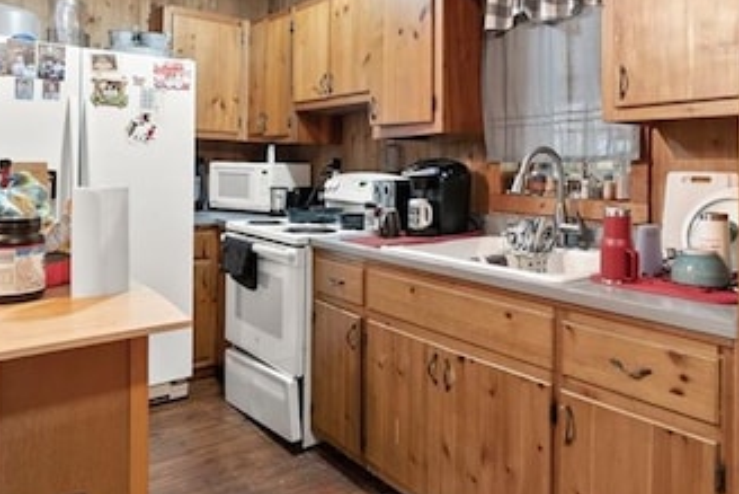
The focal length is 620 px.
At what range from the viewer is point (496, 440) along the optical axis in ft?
6.29

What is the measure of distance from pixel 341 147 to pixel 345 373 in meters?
1.76

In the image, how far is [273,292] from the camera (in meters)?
2.89

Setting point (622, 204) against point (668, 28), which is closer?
point (668, 28)

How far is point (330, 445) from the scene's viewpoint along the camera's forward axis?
9.38 feet

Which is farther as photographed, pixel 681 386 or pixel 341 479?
pixel 341 479

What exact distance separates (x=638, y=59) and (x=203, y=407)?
2680mm

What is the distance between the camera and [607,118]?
183 cm

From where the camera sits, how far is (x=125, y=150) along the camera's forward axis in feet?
10.6

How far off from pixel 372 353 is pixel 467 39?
54.5 inches

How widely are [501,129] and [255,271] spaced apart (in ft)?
4.33

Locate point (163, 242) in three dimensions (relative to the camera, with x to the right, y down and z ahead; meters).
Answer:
(-1.06, -0.05, 3.40)

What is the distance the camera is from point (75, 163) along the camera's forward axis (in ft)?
10.3

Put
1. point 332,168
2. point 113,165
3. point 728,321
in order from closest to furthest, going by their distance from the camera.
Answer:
1. point 728,321
2. point 113,165
3. point 332,168

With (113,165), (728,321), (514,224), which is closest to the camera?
(728,321)

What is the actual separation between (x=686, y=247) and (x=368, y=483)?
60.8 inches

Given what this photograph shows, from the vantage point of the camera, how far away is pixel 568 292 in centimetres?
161

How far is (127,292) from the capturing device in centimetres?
178

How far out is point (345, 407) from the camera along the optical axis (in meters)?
2.62

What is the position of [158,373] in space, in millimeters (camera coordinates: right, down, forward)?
(-1039, 610, 3373)

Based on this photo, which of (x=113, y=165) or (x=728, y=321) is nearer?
(x=728, y=321)

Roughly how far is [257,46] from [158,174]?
48.4 inches

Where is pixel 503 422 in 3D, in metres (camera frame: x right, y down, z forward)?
(0.41, 0.51, 1.89)
